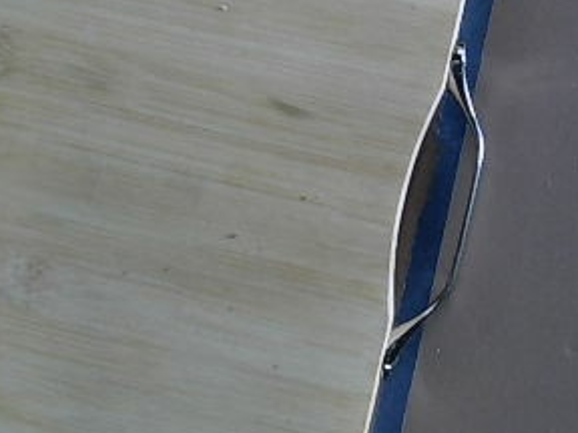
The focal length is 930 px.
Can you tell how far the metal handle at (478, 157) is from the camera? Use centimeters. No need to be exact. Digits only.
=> 33
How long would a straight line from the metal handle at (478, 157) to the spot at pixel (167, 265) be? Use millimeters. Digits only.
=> 118
